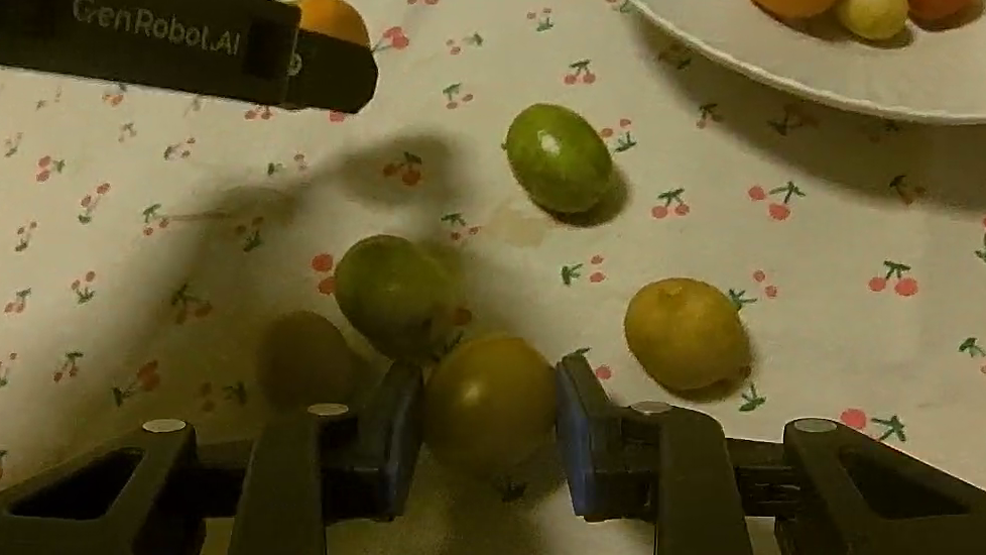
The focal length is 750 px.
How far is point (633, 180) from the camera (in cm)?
22.4
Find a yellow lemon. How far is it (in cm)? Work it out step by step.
Location: (686, 333)
Endpoints: (635, 359), (739, 316)
Apparent span = √((739 − 635)² + (359 − 316)²) = 113 px
Actual span ≈ 2.7 cm
Depth = focal length × actual span ÷ apparent span = 750 × 2.7 ÷ 113 = 17.9 cm
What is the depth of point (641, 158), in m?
0.23
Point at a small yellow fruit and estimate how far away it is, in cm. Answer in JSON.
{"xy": [875, 6], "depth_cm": 23.3}
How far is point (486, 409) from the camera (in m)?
0.13
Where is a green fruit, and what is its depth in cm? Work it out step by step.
Location: (558, 157)
Endpoints: (525, 109), (595, 213)
Apparent span = √((595 − 525)² + (213 − 109)²) = 125 px
Actual span ≈ 3.6 cm
Depth = focal length × actual span ÷ apparent span = 750 × 3.6 ÷ 125 = 21.6 cm
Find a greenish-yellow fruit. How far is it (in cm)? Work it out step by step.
Location: (489, 412)
Endpoints: (459, 471), (525, 339)
Apparent span = √((525 − 459)² + (471 − 339)²) = 148 px
Actual span ≈ 2.7 cm
Depth = focal length × actual span ÷ apparent span = 750 × 2.7 ÷ 148 = 13.7 cm
